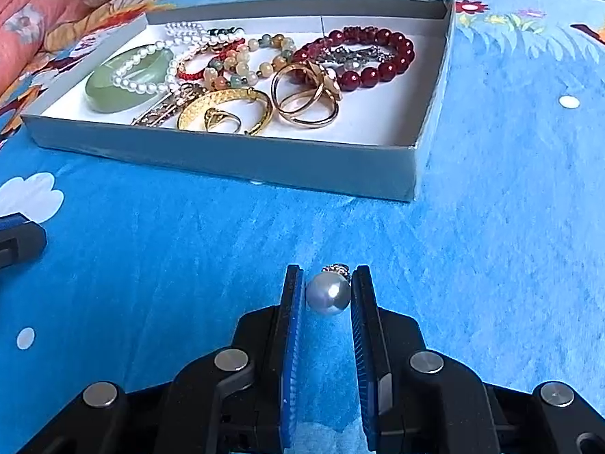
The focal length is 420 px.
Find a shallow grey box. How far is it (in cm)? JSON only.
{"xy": [369, 171], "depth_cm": 17.7}
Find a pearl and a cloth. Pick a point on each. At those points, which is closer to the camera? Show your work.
Pearl: at (328, 292), depth ≈ 12.1 cm
Cloth: at (552, 236), depth ≈ 16.0 cm
Compare the depths: 12.1 < 16.0
Answer: pearl
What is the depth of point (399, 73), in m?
0.259
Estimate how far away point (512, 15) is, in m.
0.319
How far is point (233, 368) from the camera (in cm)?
7.5
